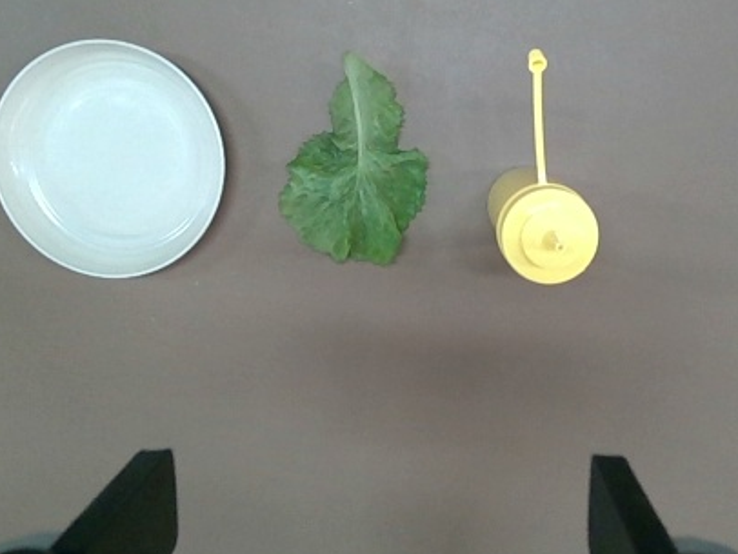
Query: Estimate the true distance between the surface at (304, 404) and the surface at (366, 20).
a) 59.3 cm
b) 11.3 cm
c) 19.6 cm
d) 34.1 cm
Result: d
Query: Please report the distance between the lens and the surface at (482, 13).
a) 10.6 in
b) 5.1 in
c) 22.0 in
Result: c
